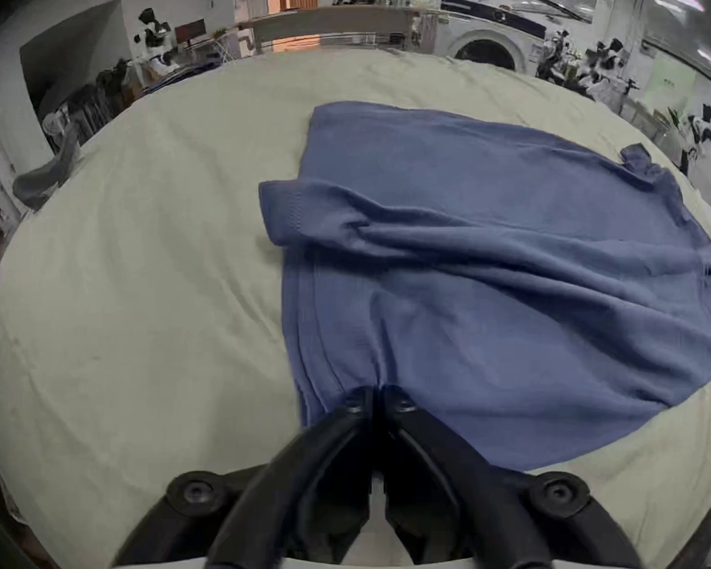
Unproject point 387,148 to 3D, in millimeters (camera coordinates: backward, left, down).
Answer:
(-177, -24, -106)

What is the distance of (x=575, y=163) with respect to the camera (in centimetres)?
18.2

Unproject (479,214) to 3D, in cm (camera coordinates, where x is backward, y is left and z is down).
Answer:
(-15.2, -8.3, -4.7)

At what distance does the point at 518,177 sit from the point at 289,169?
183 mm

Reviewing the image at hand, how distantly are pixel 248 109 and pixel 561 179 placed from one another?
0.345 meters

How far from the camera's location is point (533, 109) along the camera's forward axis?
0.889 ft

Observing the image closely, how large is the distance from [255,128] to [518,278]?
0.255m

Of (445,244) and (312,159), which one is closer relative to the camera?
(445,244)

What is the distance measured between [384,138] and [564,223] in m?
0.163

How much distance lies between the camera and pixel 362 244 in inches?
5.21

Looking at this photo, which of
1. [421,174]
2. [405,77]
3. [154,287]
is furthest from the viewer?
[405,77]

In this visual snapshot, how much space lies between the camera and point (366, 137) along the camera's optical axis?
18.4 cm

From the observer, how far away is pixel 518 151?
0.184m

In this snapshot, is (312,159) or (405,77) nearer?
(312,159)

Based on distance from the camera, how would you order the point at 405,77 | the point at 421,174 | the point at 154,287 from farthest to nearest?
the point at 405,77
the point at 421,174
the point at 154,287

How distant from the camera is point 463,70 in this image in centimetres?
37.8

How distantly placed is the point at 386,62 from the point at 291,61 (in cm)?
21.1

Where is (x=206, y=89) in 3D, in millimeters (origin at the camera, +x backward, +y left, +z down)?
(-327, 289, -358)

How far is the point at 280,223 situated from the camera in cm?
13.1

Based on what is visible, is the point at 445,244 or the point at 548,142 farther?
the point at 548,142

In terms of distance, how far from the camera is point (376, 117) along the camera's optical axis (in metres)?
0.196

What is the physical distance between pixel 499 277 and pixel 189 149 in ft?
0.935

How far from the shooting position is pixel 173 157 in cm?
18.9
